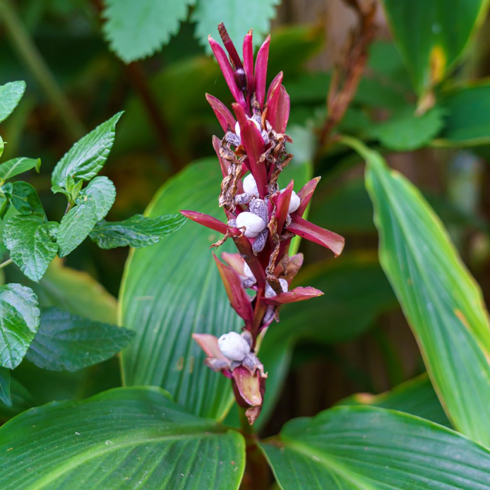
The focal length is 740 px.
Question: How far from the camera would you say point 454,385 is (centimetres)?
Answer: 30.5 cm from the camera.

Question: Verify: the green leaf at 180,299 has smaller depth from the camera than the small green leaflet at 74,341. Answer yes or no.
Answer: no

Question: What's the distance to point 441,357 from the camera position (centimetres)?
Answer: It's 31.1 cm away.

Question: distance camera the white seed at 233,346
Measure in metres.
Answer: I'd estimate 0.248 m.

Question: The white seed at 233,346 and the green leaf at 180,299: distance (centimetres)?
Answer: Estimated: 7.4 cm.

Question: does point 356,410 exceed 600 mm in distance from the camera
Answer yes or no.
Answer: no

